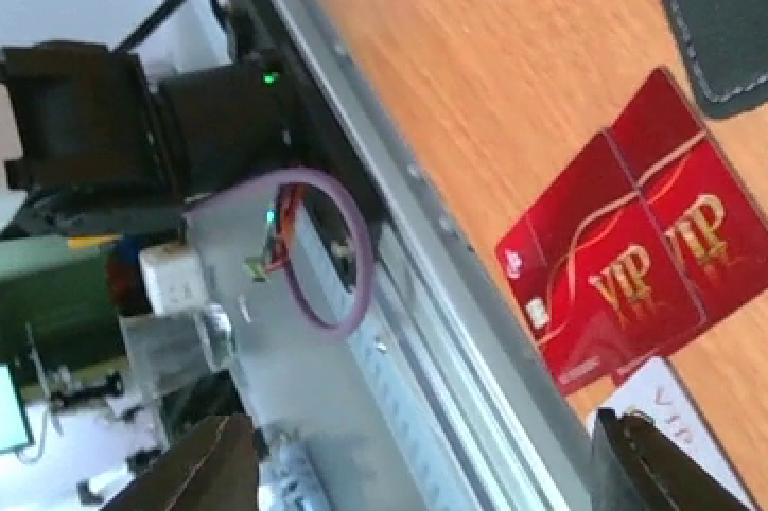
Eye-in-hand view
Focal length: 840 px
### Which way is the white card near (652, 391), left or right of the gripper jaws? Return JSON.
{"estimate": "right"}

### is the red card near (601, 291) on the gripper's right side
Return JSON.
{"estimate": true}

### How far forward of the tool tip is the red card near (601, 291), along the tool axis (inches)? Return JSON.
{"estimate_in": 4.8}

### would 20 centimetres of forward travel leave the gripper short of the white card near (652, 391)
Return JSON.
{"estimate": false}

